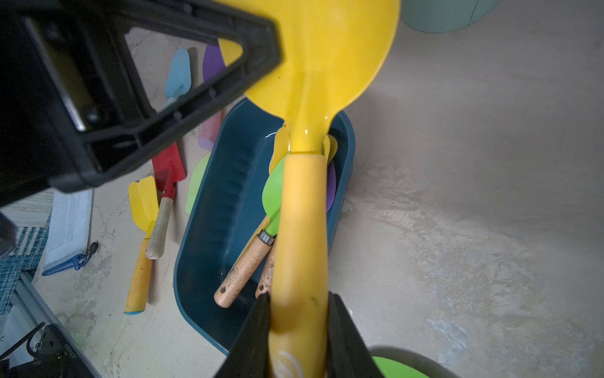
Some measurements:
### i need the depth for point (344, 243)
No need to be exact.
242 mm from the camera.

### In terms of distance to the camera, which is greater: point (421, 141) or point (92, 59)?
Point (421, 141) is more distant.

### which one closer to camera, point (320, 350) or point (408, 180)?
The nearer one is point (320, 350).

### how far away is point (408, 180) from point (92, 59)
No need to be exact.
It's about 248 mm.

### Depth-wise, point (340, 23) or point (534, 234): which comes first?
Point (340, 23), it seems.

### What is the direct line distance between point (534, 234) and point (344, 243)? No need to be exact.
About 163 mm apart.

